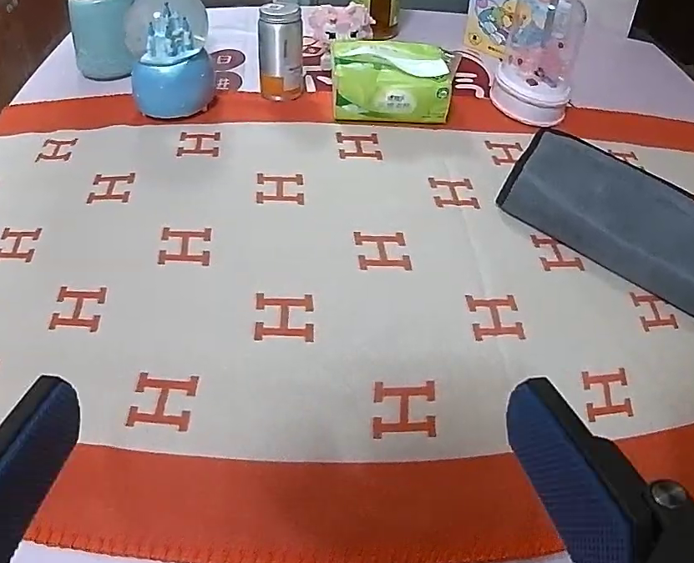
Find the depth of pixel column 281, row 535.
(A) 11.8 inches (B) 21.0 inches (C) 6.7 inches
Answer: (A) 11.8 inches
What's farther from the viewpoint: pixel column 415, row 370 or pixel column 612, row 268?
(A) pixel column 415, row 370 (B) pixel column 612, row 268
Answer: (B) pixel column 612, row 268
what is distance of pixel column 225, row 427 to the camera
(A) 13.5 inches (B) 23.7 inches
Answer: (A) 13.5 inches
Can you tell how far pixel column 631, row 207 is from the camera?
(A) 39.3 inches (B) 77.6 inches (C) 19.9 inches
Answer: (C) 19.9 inches
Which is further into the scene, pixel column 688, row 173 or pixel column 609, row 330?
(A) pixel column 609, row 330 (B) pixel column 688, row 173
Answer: (B) pixel column 688, row 173
